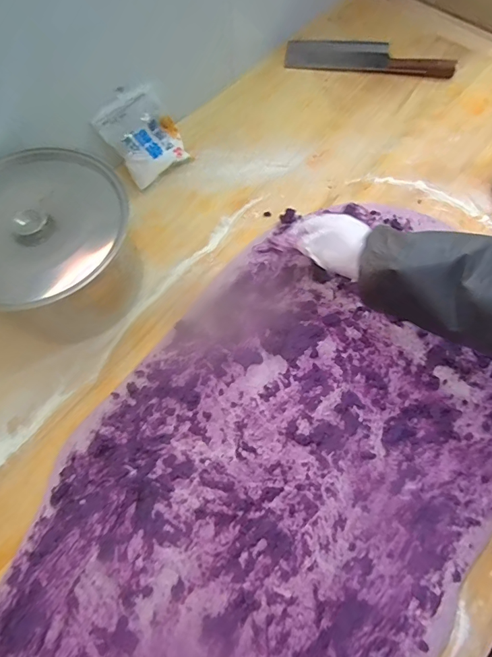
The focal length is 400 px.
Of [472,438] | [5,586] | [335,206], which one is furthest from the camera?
[335,206]

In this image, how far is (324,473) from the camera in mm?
479

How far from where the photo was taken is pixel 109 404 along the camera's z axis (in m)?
0.52

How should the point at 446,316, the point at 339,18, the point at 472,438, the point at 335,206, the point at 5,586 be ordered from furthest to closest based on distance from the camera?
the point at 339,18 > the point at 335,206 > the point at 472,438 > the point at 5,586 > the point at 446,316

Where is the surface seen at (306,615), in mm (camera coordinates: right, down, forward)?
(64, 300, 424)

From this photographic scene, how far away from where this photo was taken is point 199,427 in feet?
1.65

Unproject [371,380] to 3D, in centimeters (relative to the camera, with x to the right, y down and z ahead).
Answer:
(16.2, 6.6, 52.1)

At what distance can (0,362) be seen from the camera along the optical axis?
1.758 feet

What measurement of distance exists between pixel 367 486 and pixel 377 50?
2.741 feet

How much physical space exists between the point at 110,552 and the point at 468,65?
3.386 ft

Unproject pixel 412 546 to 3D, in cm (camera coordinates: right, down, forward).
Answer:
(18.4, 24.1, 44.7)

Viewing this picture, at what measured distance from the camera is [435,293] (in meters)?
0.39

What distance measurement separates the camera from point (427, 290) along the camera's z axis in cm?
39.2

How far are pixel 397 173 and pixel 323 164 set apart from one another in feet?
0.41

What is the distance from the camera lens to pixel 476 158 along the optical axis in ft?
2.28

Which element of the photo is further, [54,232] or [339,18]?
[339,18]

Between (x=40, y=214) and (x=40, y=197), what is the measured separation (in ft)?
0.08

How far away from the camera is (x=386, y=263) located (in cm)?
41.0

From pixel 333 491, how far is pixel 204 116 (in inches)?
26.83

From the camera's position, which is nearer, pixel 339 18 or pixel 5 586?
pixel 5 586

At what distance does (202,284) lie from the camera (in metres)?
0.58

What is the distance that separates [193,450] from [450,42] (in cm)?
94.5
